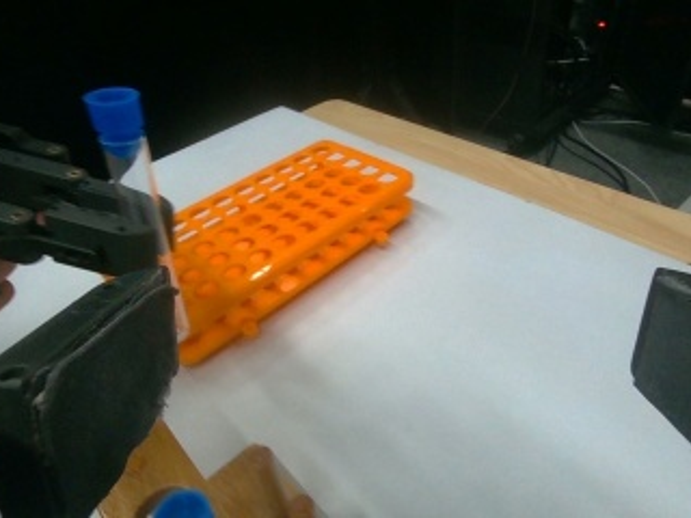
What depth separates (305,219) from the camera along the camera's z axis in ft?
1.208

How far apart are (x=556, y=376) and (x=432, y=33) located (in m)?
1.477

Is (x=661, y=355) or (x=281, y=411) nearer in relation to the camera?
(x=661, y=355)

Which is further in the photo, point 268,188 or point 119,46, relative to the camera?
point 119,46

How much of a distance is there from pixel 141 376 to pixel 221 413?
242mm

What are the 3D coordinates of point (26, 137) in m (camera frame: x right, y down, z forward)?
(-0.141, -0.054, 0.210)

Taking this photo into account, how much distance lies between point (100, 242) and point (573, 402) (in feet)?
0.862

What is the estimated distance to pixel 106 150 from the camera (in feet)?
0.525

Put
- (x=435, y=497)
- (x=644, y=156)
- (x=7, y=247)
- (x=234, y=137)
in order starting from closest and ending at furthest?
(x=7, y=247) < (x=435, y=497) < (x=234, y=137) < (x=644, y=156)

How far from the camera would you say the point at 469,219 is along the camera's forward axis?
1.382 feet

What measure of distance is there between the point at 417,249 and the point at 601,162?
5.038 feet

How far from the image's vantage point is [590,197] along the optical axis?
0.459 m

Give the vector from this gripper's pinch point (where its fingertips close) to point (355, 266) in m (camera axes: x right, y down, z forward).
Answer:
(-0.003, 0.000, 0.280)

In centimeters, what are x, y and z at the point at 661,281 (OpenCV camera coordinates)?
(5.2, 0.4, 7.6)

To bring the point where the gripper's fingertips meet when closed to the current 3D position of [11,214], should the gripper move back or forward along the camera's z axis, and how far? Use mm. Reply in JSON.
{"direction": "forward", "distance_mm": 56}

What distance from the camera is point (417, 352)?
31.7 centimetres

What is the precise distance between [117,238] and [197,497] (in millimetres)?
93

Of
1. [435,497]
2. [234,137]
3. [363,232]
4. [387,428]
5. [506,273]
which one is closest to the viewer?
[435,497]

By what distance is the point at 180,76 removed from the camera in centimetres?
108.6

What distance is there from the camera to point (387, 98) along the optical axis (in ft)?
5.613

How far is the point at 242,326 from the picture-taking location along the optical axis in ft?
1.085

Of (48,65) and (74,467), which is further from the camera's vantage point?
(48,65)

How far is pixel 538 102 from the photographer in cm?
159.2

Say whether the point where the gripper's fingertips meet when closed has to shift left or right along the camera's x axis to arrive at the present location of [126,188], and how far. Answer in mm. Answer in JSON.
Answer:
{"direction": "left", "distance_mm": 89}

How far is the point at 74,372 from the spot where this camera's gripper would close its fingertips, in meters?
0.070

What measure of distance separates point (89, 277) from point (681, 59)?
1662mm

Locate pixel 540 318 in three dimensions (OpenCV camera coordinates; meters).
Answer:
(0.137, 0.042, 0.326)
